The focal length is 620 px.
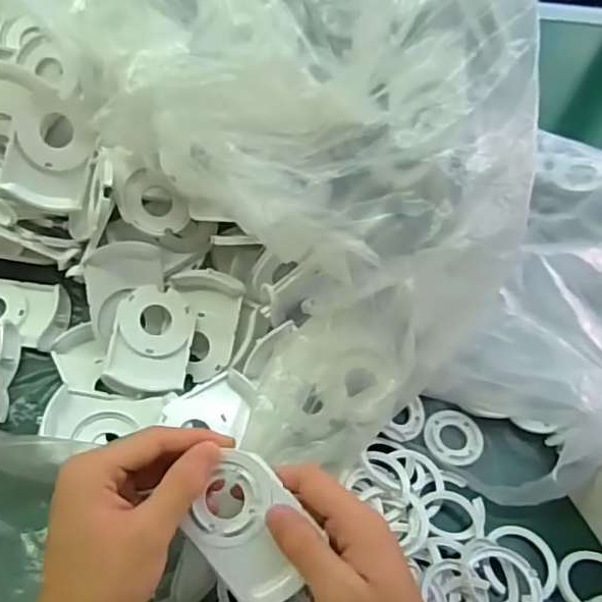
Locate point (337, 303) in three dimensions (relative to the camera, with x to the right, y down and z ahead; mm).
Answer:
(24, 3, 418)

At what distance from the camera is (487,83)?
0.431 metres

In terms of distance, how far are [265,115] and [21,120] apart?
0.171 metres

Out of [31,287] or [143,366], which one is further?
[31,287]

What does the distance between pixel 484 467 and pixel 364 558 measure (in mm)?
198

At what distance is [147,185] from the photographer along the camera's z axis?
46.4cm

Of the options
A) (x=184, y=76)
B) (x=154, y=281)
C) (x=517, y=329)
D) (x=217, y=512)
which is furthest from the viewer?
(x=154, y=281)

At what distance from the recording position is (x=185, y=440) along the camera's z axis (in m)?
0.315

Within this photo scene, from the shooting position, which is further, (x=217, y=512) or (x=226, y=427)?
(x=226, y=427)

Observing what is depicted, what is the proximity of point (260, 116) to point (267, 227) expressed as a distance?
0.232ft

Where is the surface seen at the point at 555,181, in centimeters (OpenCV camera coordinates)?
(20.8, -9.5, 54.0)

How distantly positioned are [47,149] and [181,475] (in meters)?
0.272

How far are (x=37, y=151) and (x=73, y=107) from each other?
0.133 feet

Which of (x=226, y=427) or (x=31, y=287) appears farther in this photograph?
(x=31, y=287)

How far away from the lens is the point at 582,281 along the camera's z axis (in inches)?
18.50

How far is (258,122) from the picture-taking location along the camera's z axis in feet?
1.345

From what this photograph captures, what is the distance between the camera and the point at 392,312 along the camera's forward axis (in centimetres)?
40.3

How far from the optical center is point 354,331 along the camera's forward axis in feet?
1.370

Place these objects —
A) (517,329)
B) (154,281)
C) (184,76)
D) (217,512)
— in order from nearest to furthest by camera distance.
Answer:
(217,512) < (184,76) < (517,329) < (154,281)

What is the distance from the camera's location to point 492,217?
1.322ft

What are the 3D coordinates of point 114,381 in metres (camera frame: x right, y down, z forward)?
(-0.134, 0.058, 0.430)

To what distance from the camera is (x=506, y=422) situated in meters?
0.479

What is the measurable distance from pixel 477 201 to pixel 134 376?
257 millimetres
